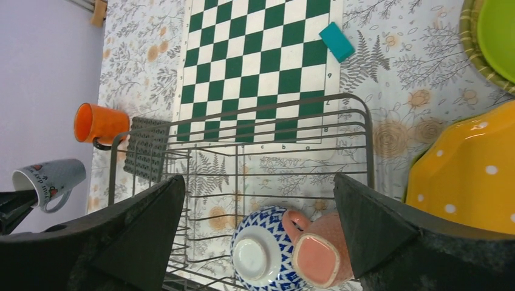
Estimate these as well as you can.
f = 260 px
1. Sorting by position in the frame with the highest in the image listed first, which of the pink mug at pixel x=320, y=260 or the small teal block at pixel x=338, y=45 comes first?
The small teal block
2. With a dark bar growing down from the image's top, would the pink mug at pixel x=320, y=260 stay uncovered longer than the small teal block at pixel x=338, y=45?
Yes
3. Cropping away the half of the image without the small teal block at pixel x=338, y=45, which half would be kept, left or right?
Right
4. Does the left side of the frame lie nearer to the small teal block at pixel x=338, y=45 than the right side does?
No
